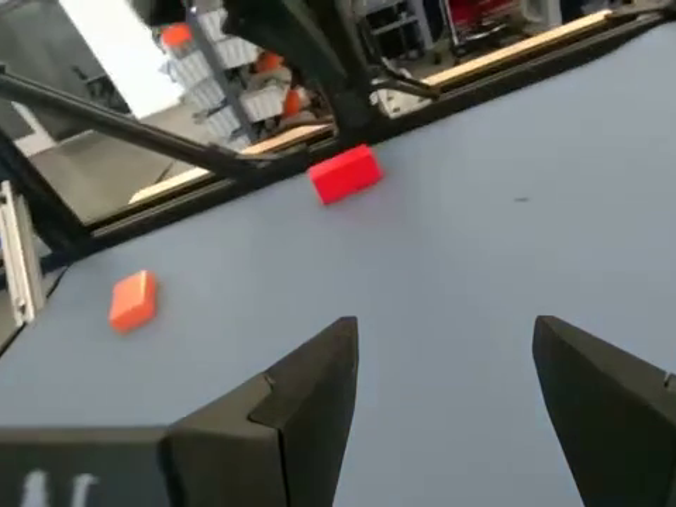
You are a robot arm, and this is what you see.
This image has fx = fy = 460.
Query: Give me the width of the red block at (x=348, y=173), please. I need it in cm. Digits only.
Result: 3.8
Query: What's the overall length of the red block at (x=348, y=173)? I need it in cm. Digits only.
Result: 5.9
